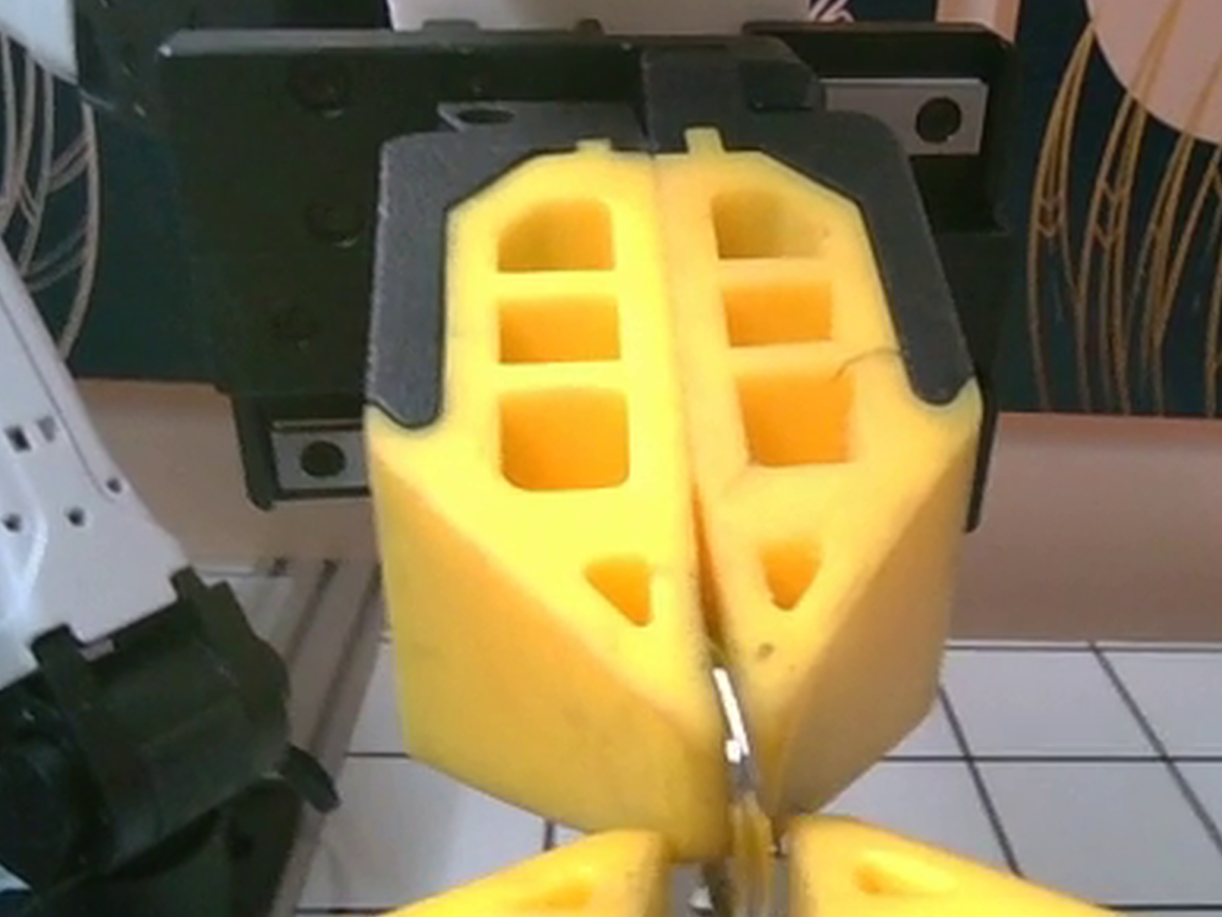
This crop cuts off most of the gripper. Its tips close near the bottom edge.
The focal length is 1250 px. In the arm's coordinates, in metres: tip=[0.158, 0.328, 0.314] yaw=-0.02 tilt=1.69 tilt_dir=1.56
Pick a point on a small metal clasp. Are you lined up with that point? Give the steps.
Small metal clasp: pixel (744, 833)
Where the gripper would land if lowered straight down: (726, 885)
Error right in the picture ≈ 0.000 m
Error up in the picture ≈ -0.003 m
Picture right, in the arm's axes = (cos(yaw), sin(yaw)) = (cos(-0.02), sin(-0.02)) = (1.000, -0.020)
Picture up, in the arm's axes = (-sin(yaw), cos(yaw)) = (0.020, 1.000)
Move = error right × picture right + error up × picture up = 0.000 × (1.000, -0.020) + (-0.003) × (0.020, 1.000) = (0.000, -0.003) m
Goal = tip + move = (0.158, 0.328) + (0.000, -0.003) = (0.158, 0.325) m
Distance to move = √(0.000² + (-0.003)²) = 0.003 m
Lined up (within 0.02 m)? 0.003 < 0.02, so yes
